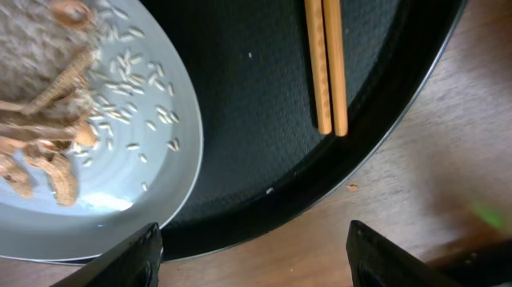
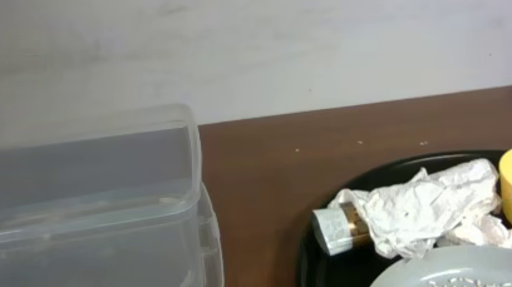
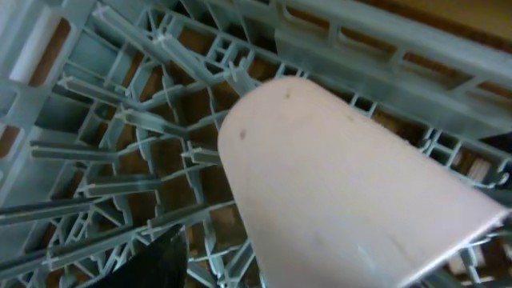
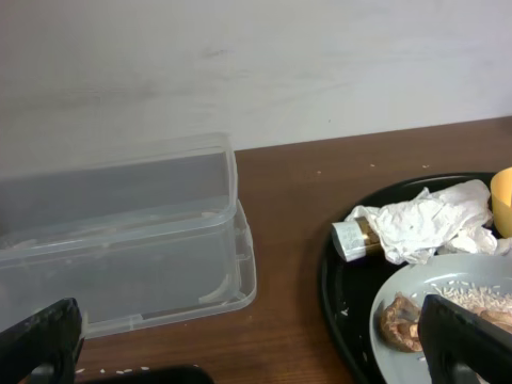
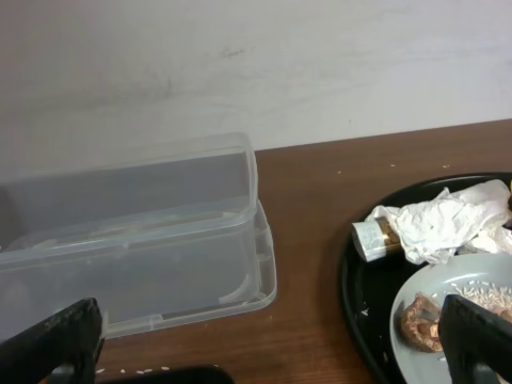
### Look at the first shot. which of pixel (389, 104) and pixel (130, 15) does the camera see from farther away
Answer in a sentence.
Comparing pixel (130, 15) and pixel (389, 104), the more distant object is pixel (389, 104).

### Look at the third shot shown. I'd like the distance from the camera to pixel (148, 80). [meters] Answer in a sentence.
The estimated depth of pixel (148, 80) from the camera is 0.257 m.

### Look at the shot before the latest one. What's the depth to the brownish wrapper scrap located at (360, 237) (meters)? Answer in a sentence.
Looking through the camera, the brownish wrapper scrap located at (360, 237) is about 0.330 m away.

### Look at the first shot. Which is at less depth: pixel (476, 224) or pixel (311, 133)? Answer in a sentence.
Between pixel (476, 224) and pixel (311, 133), the one more in the foreground is pixel (311, 133).

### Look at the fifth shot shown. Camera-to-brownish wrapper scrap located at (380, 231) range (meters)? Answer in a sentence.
The brownish wrapper scrap located at (380, 231) appears at a camera distance of 0.326 m.

